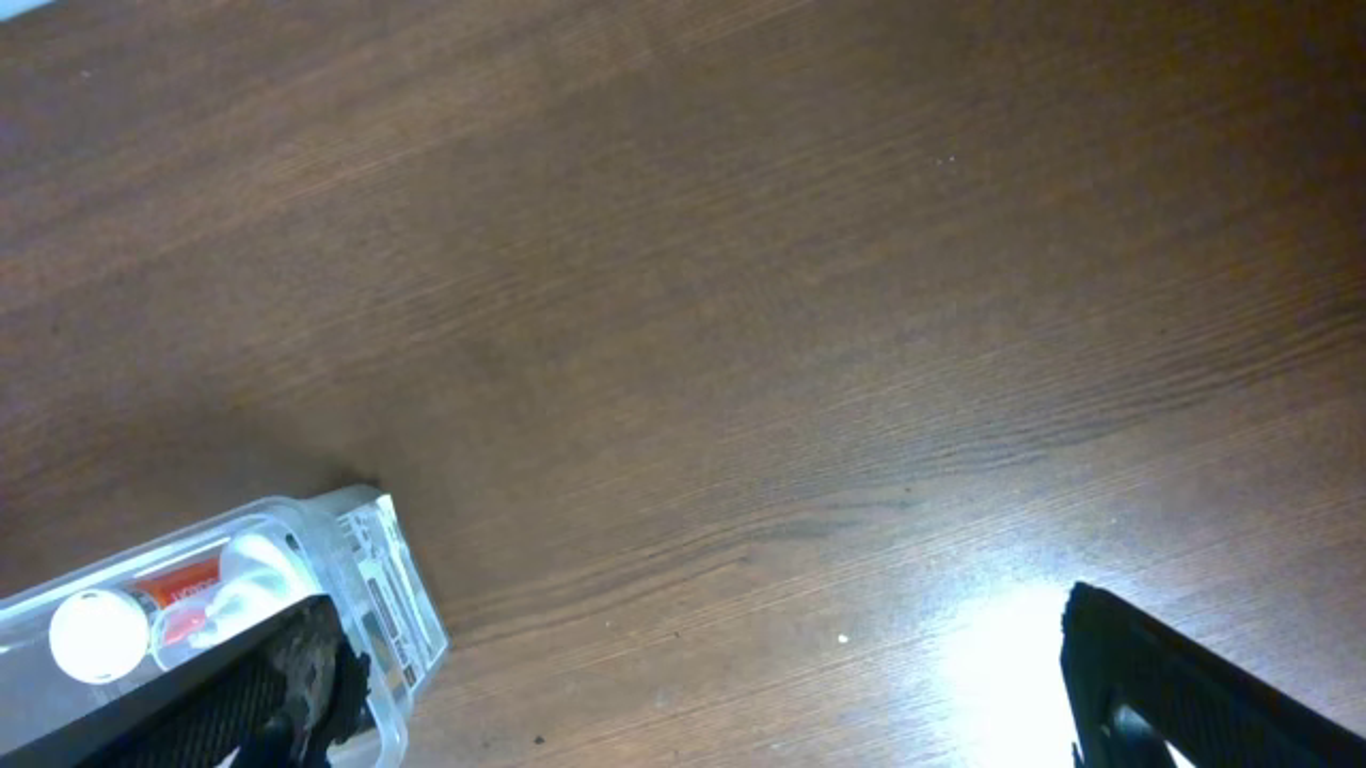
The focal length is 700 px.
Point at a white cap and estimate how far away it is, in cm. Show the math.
Location: (97, 632)
Edges: (50, 636), (148, 636)
Size in the image = 148 − 50 = 98 px
Physical size ≈ 3.6 cm
Distance from the camera = focal length × physical size / size in the image = 700 × 3.6 / 98 = 25.7 cm
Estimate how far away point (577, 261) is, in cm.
38.0
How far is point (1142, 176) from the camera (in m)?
0.37
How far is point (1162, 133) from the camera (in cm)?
36.8
